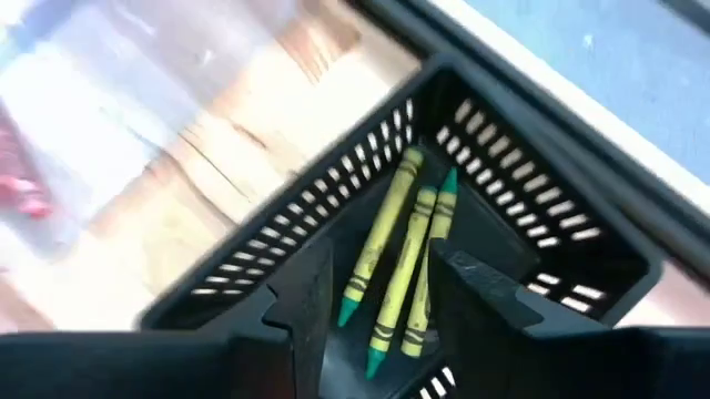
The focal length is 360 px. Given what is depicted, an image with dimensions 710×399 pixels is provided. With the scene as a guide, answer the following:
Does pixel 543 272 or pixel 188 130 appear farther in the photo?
pixel 188 130

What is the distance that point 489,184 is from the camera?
169mm

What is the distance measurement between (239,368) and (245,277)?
0.425 ft

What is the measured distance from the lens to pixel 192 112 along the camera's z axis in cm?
19.5

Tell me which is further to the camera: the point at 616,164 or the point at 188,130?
the point at 188,130

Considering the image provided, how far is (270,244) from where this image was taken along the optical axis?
5.89 inches

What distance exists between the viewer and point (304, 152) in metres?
0.19

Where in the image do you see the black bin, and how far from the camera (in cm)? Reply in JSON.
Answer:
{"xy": [521, 238], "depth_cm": 17.4}

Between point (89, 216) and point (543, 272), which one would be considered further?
point (89, 216)

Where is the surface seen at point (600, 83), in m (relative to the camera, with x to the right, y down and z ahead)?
(0.136, -0.062, 0.195)

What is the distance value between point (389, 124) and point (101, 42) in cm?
17.8

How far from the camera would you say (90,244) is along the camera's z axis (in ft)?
0.61

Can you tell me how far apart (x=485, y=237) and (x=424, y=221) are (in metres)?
0.03

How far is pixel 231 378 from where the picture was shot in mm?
34

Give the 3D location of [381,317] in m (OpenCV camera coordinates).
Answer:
(0.014, 0.055, 0.166)

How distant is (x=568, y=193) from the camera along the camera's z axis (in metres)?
0.14

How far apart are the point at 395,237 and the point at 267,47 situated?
126 mm

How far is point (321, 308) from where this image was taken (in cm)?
8.1
